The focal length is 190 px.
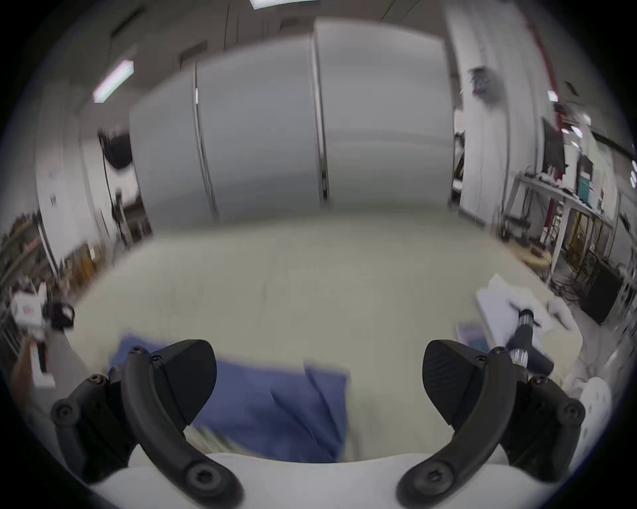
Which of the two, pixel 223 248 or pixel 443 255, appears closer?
pixel 443 255

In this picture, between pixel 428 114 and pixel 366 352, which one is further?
pixel 428 114

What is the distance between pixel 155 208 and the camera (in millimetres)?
1467

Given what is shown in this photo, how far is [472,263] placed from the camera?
52.2cm

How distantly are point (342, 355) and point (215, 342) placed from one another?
0.292m

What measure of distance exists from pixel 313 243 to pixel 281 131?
3.496 feet

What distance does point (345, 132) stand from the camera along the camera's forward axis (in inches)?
49.18

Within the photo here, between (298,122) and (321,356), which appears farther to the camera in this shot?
(298,122)

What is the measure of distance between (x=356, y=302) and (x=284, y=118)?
4.702 ft

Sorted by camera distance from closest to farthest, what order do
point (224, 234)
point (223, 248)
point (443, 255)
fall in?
point (443, 255) → point (223, 248) → point (224, 234)

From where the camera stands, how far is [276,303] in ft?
1.574

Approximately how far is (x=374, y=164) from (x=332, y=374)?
1494 millimetres

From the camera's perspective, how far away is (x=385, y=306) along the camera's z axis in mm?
431

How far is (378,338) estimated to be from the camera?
35.7cm

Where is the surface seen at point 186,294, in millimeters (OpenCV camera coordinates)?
(-444, 134, 531)

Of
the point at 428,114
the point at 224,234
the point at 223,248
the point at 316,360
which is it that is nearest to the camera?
the point at 316,360

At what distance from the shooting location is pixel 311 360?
0.330 meters

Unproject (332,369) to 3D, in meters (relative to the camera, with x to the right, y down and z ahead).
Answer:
(0.027, 0.213, 0.310)

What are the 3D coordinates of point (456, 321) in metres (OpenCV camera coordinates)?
(0.323, 0.157, 0.348)

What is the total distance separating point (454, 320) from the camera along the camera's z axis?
35.2 cm

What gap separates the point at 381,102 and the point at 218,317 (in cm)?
171.1

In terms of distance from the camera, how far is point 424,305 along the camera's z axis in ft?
1.348

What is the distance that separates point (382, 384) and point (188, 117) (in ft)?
6.782
